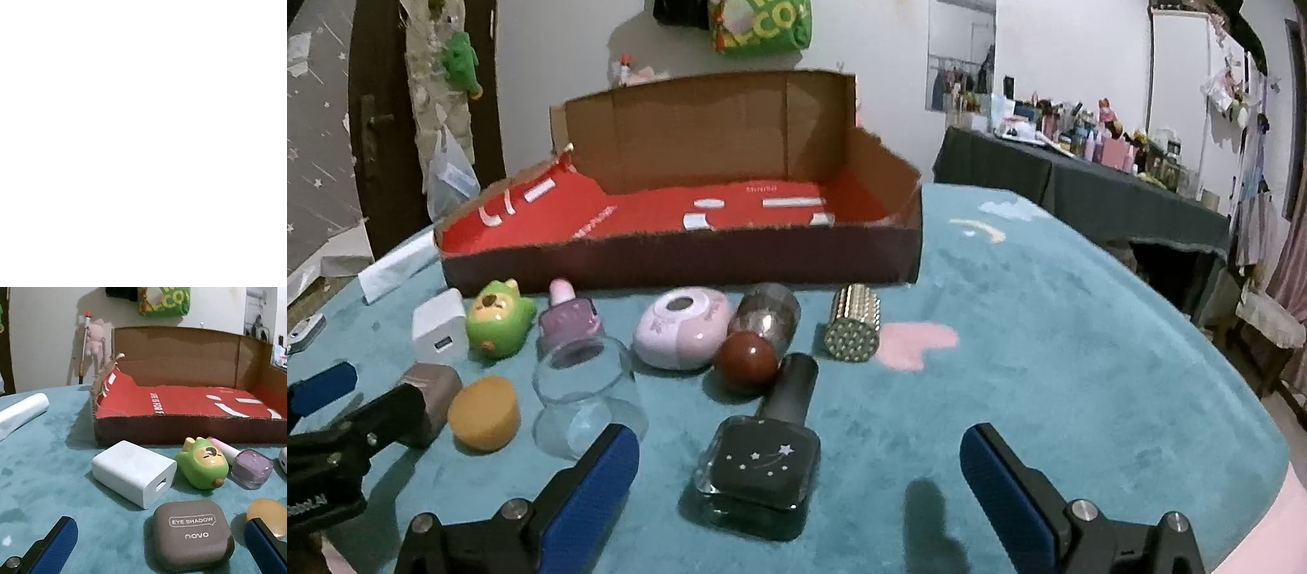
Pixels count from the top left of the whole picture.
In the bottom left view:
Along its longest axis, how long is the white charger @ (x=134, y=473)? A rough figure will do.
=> 6 cm
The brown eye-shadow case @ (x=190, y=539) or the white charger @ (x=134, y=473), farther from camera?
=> the white charger
